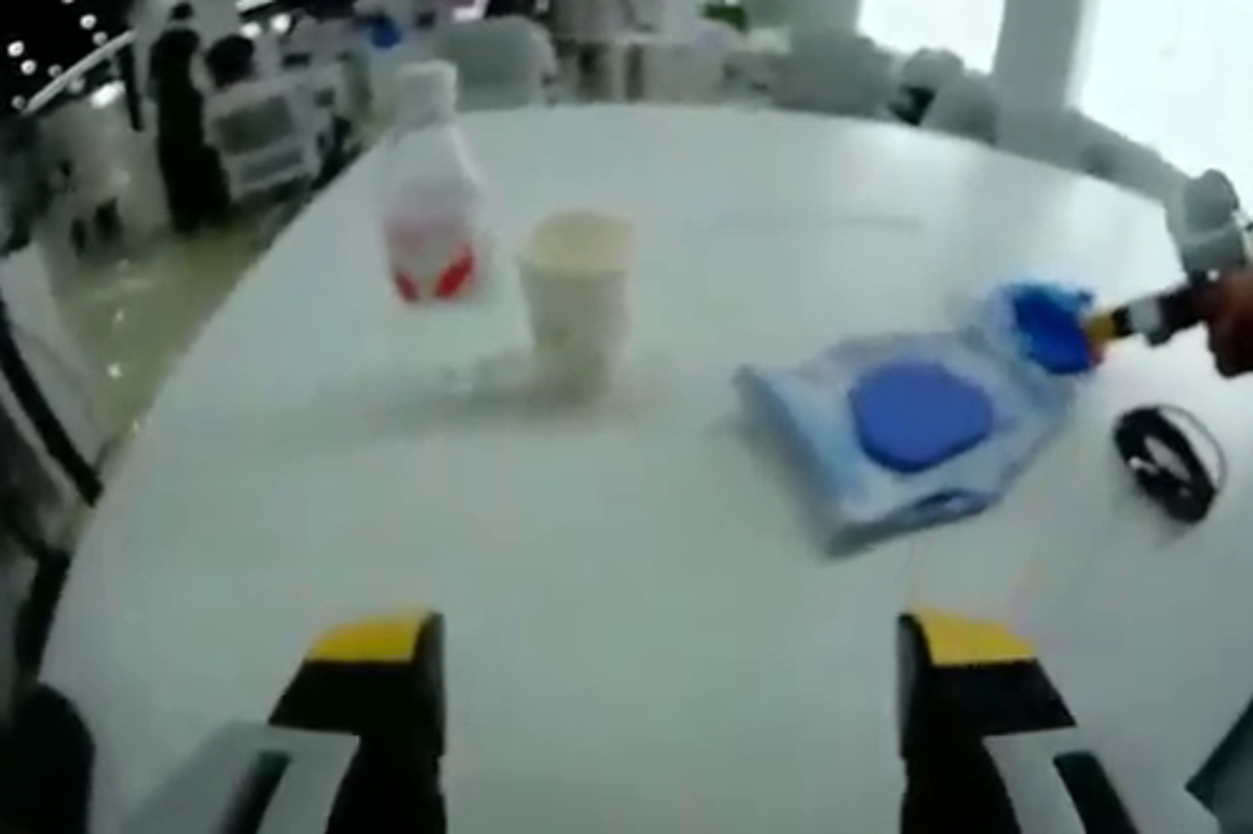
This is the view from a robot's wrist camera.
<question>Planning a pinch grasp: is the paper cup located at (574, 299) narrower than the 2.9 cm finger gap? True or false?</question>
<answer>False.</answer>
<question>How long is the paper cup located at (574, 299), measured along its longest visible side? Give it in centimetres. Reply in plain English.</question>
<answer>It measures roughly 9.6 cm.</answer>
<question>Kindly provide the distance between the light-blue wipes pack located at (908, 428) and the paper cup located at (574, 299). Give it in centimetres. Reply in plain English.</question>
<answer>The distance is about 18.8 cm.</answer>
<question>Roughly how far is the blue plastic bag located at (1049, 324) from the white table located at (665, 817) in the actual scene? Give it in centimetres. Reply in plain English.</question>
<answer>Somewhere around 40.1 cm.</answer>
